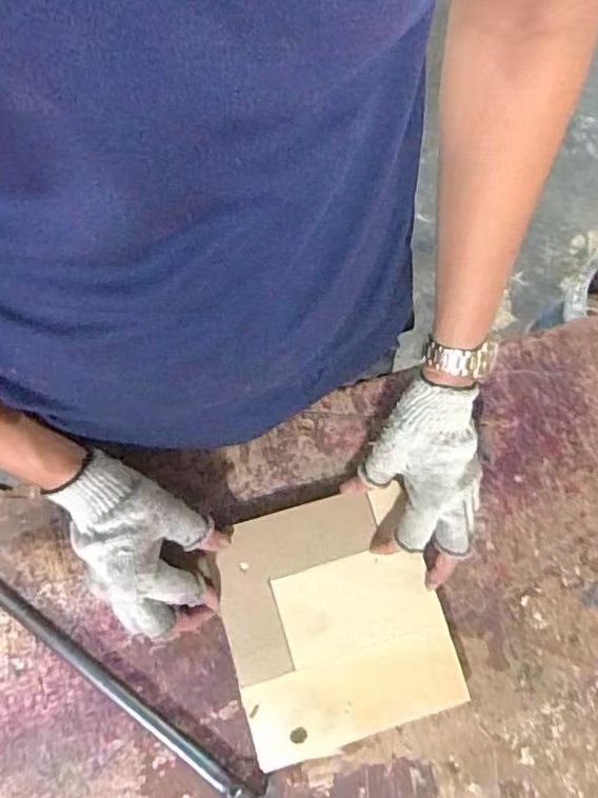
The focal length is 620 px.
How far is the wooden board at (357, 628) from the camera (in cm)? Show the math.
Opposite edges: (293, 507), (361, 740)
True span ≈ 20.0 cm
Apparent span = √((361 - 293)² + (740 - 507)²) = 243 px
Depth = focal length × true span / apparent span = 620 × 20.0 / 243 = 51.0 cm
